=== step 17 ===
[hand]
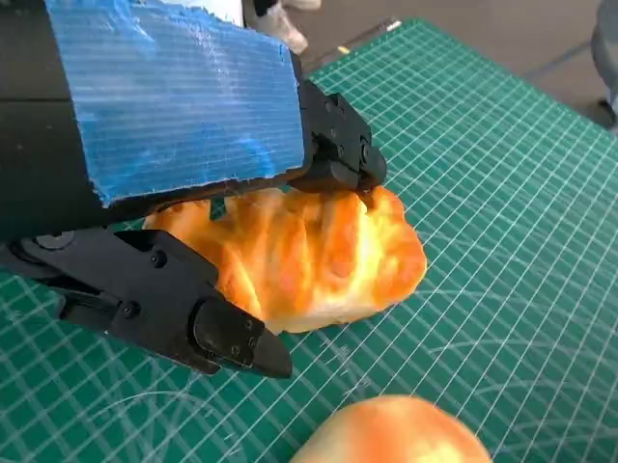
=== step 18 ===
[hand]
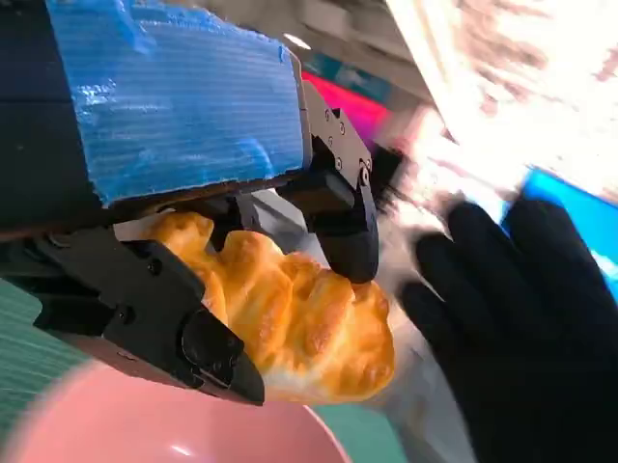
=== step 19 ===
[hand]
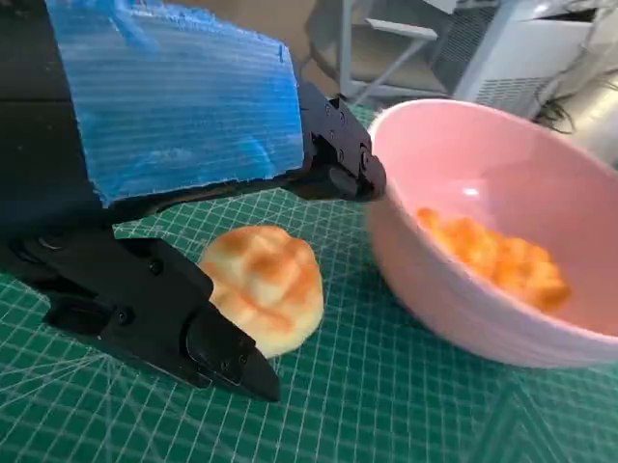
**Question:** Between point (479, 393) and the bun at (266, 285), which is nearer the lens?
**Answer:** The closer one is the bun at (266, 285).

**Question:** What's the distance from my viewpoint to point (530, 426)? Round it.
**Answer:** About 0.22 metres.

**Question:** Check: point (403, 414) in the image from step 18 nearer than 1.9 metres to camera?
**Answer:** Yes

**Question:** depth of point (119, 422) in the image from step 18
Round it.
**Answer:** Point (119, 422) in the image from step 18 sits about 0.25 metres away.

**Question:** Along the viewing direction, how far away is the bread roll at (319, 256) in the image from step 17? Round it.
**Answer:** Roughly 0.13 metres from the viewpoint.

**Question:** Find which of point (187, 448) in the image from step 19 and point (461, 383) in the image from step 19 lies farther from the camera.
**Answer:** Farther: point (461, 383) in the image from step 19

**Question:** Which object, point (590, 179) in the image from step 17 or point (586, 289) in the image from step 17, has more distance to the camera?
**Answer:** Farther: point (590, 179) in the image from step 17

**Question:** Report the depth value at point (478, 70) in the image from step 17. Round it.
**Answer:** It's roughly 0.28 metres from the lens.

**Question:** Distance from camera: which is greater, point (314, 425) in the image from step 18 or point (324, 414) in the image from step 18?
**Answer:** Point (324, 414) in the image from step 18 sits farther back.

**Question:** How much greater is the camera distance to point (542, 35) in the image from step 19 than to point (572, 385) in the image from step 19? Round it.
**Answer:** Around 0.95 metres deeper.

